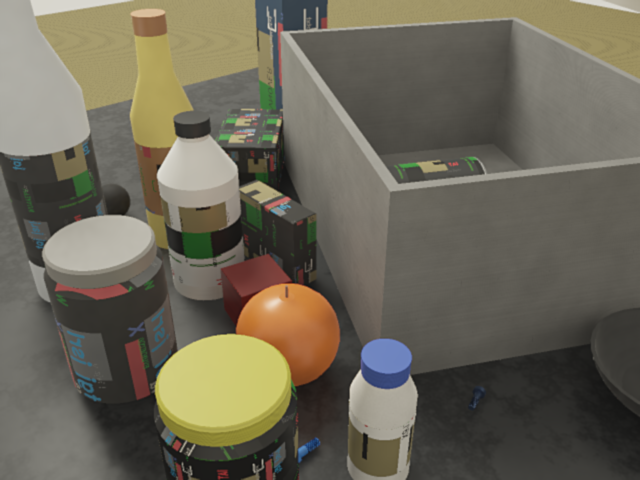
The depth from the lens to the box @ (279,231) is 23.0in.
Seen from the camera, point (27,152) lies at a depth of 19.7in.
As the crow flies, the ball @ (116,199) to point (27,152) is 7.5in.
